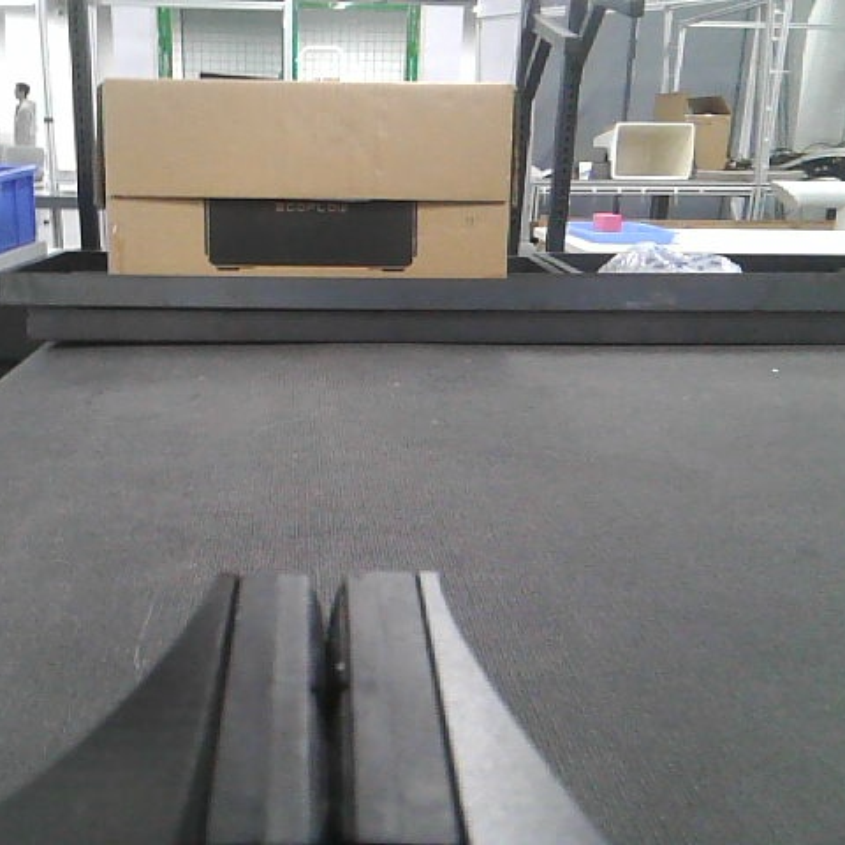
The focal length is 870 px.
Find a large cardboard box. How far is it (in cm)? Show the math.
Position in the image: (231, 175)
Endpoints: (105, 176), (510, 180)
Apparent size = sqrt((510 - 105)**2 + (180 - 176)**2) = 405 px
Actual size ~ 43.3 cm
Depth = focal length * actual size / apparent size = 870 * 43.3 / 405 = 93.0 cm
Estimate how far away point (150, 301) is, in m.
0.94
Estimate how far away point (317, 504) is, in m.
0.56
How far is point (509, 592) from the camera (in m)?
0.46
